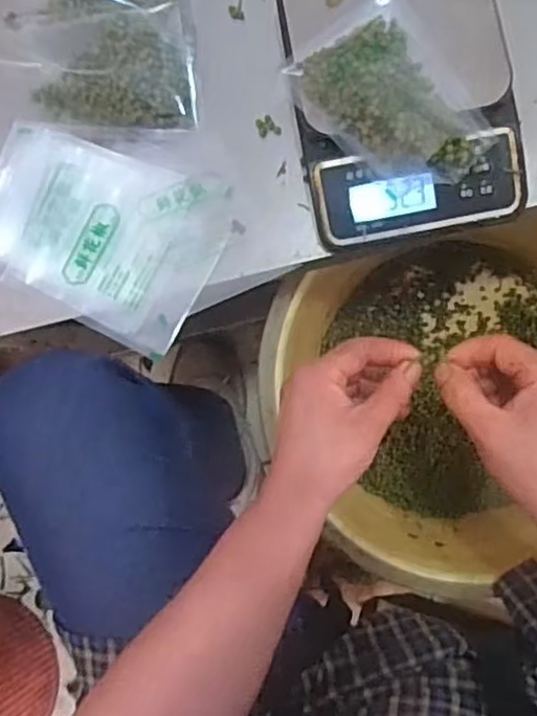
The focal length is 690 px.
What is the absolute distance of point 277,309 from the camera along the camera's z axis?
60.1 centimetres

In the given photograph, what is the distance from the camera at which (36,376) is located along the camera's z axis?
0.487 metres

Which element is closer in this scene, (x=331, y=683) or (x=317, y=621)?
(x=331, y=683)

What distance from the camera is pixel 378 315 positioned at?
727 mm

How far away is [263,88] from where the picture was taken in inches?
21.54

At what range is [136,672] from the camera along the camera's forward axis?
38.9 cm

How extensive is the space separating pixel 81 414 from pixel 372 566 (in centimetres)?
28.3

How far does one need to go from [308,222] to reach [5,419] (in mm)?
254

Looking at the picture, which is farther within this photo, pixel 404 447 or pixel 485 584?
pixel 404 447

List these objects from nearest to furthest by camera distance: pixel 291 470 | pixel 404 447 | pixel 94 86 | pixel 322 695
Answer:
pixel 291 470, pixel 322 695, pixel 94 86, pixel 404 447

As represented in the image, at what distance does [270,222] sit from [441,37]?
17.5cm

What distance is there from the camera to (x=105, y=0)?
21.54 inches

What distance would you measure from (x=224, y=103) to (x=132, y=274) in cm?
15.1

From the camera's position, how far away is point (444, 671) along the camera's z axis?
45.9 cm

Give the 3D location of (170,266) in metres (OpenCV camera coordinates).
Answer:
(-0.070, -0.067, 0.521)

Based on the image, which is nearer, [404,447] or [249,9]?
[249,9]

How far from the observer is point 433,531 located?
66.5 cm

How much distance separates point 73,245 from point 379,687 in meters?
0.385

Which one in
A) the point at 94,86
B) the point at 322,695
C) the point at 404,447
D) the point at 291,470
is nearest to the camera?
the point at 291,470

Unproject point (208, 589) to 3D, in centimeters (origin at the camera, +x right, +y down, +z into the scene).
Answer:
(-3.4, 13.6, 40.6)

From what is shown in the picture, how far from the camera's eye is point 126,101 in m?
0.543

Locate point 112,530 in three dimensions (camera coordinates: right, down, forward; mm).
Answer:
(-100, 113, 461)

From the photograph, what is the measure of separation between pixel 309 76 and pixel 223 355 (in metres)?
0.501
